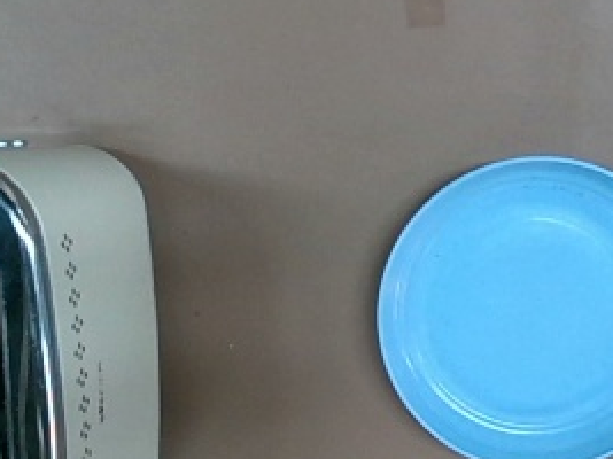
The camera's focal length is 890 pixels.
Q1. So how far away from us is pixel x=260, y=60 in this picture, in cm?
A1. 56.1 cm, roughly.

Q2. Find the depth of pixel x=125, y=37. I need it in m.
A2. Maybe 0.568 m.

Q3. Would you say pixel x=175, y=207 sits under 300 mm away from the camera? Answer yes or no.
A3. No.

